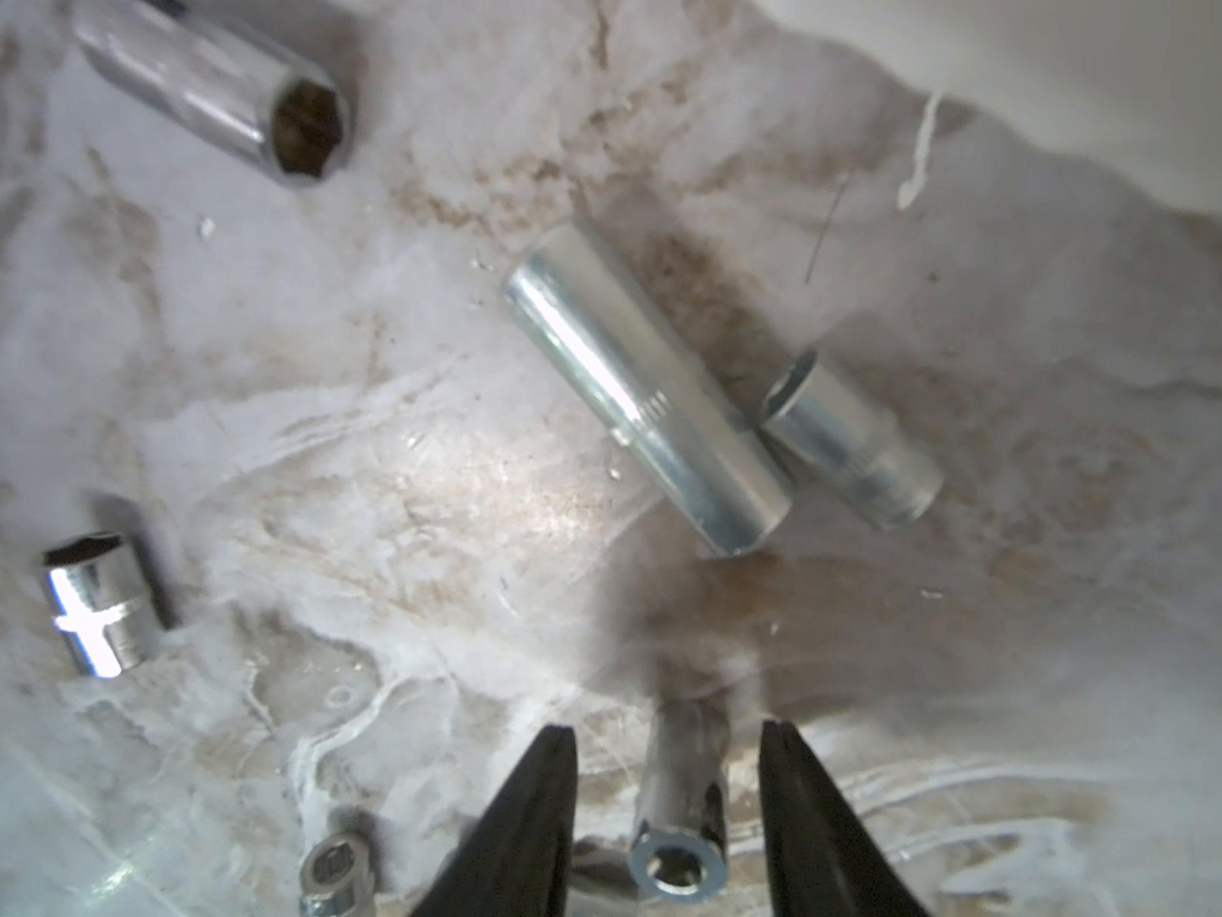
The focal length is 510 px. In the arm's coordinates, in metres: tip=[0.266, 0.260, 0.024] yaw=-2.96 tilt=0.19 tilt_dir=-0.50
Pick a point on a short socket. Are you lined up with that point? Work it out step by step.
Short socket: at (98, 594)
Going straight down, the gripper lands at: (674, 748)
Offset right in the picture ≈ -0.113 m
Offset up in the picture ≈ 0.022 m
Picture right, in the arm's axes = (cos(yaw), sin(yaw)) = (cos(-2.96), sin(-2.96)) = (-0.984, -0.181)
Picture up, in the arm's axes = (-sin(yaw), cos(yaw)) = (0.181, -0.984)
Move = offset right × picture right + offset up × picture up = -0.113 × (-0.984, -0.181) + 0.022 × (0.181, -0.984) = (0.115, -0.001) m
Goal = tip + move = (0.266, 0.260) + (0.115, -0.001) = (0.381, 0.259) m
Distance to move = √(0.115² + (-0.001)²) = 0.115 m
Lined up (within 0.02 m)? 0.115 ≥ 0.02, so no
